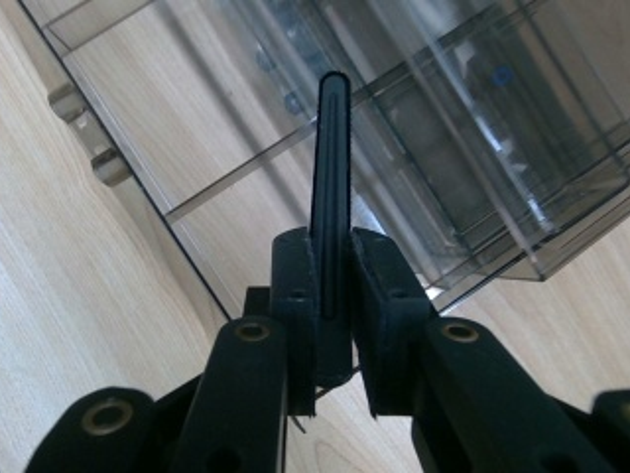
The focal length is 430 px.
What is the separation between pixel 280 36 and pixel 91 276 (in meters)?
0.159

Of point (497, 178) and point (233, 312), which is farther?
point (233, 312)

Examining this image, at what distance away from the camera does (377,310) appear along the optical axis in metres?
0.076

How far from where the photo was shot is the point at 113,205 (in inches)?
8.28

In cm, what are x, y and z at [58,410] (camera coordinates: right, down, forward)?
(-12.6, 8.6, 20.2)

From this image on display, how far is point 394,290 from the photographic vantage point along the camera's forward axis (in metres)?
0.077

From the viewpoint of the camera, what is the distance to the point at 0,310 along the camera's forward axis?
19.9 cm

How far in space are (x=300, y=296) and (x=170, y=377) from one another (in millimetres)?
164

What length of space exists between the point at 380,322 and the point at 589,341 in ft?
0.760

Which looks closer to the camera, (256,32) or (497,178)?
(497,178)

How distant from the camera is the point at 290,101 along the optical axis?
0.227m

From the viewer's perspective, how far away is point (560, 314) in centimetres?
24.8

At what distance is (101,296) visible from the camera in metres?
0.207

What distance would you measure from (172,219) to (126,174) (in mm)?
81

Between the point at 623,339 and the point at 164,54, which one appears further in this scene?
the point at 623,339

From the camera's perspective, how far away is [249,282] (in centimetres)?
21.9

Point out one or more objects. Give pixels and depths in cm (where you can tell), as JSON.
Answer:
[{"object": "box", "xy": [544, 138]}, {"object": "divider plate", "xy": [254, 168], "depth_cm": 22.3}, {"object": "open drawer", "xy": [172, 119], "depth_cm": 21.7}]

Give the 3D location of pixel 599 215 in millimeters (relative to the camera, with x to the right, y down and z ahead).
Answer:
(88, -6, 136)
